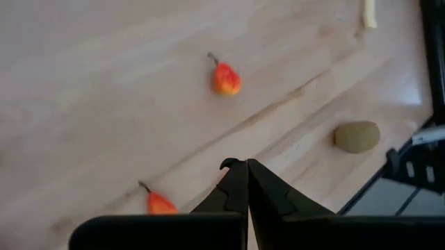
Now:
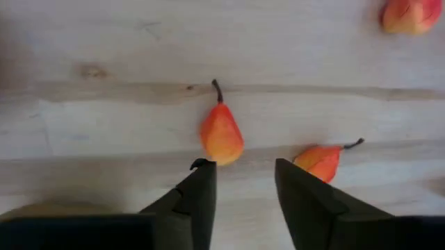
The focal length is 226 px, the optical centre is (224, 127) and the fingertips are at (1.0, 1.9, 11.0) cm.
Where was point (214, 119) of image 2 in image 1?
[152, 206]
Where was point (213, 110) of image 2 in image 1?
[149, 199]
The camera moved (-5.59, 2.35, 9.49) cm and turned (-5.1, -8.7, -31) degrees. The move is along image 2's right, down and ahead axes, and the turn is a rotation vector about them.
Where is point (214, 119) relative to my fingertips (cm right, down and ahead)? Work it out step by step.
Match in image 1: (152, 206)
Lens distortion: small
Corrected for the turn = (152, 206) rotated by (5.1, 8.7, 31) degrees = (165, 146)
Disparity in x = 165 - 214 = -49 px
Pixels from centre = 165 - 224 = -59 px
Depth = (focal length · move right - pixels from centre · move ahead) / disparity = (226 · (-5.59) - (-59) · 9.49) / (-49) = (-1263.34 - (-559.91)) / (-49) = -703.43 / (-49) = 14.4 cm
Right of the camera = (x - centre x) · depth / focal length = (214 - 224) · 14.4 / 226 = -0.6 cm
Down from the camera = (y - centre y) · depth / focal length = (119 - 127) · 14.4 / 226 = -0.5 cm
From the fingertips = (right, down, depth) - fingertips = (-0.6, -0.5, 14.4) - (1.0, 1.9, 11.0) = (-1.6, -2.4, 3.4) cm
Between the fingers? no
